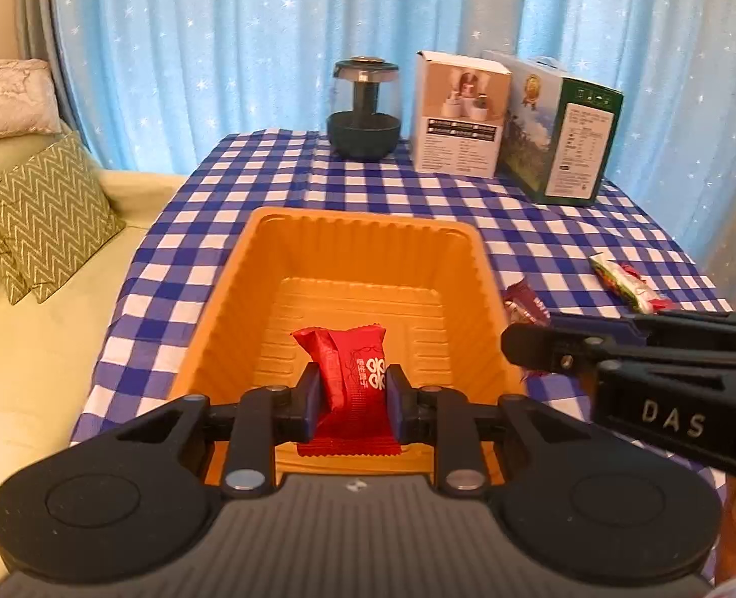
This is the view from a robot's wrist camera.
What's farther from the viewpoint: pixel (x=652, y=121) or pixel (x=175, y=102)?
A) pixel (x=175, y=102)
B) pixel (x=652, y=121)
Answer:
A
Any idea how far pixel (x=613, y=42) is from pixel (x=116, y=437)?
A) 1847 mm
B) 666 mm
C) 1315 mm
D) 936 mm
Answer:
D
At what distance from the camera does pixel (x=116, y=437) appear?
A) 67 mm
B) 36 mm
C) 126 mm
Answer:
A
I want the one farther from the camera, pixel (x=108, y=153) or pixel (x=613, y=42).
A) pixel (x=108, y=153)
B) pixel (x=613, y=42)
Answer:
A
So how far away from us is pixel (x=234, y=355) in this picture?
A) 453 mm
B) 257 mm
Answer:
B
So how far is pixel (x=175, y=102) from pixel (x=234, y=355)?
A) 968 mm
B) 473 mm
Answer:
A
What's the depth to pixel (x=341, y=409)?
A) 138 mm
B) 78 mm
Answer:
A
